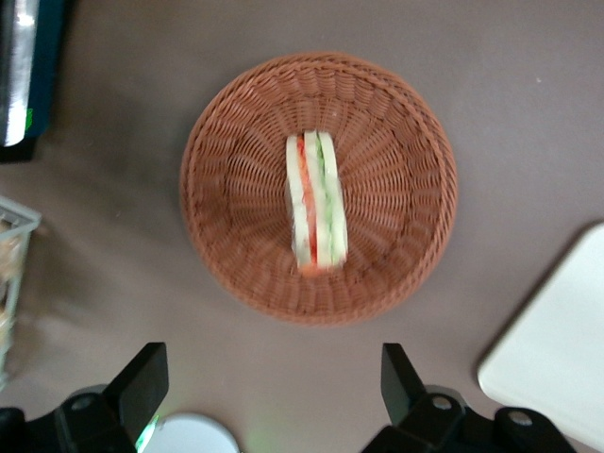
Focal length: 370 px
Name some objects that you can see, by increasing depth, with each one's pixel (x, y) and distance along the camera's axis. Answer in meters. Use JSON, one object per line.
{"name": "wrapped sandwich", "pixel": [319, 221], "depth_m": 0.341}
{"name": "brown wicker basket", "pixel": [397, 169], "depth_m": 0.407}
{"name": "white cutting board", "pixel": [550, 360], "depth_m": 0.466}
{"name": "white plastic basket", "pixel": [17, 222], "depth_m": 0.481}

